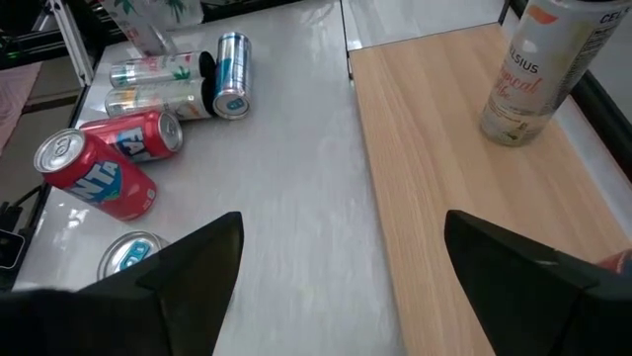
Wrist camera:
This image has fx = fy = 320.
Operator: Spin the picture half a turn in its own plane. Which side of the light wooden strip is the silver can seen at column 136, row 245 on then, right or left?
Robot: right
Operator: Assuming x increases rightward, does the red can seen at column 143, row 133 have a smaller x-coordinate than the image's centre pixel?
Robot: yes
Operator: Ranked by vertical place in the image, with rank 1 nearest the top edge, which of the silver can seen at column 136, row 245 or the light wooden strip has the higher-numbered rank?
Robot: the silver can
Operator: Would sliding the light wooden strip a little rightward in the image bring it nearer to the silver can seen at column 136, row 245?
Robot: no
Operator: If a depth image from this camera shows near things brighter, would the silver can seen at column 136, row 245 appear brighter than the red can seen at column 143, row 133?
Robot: yes
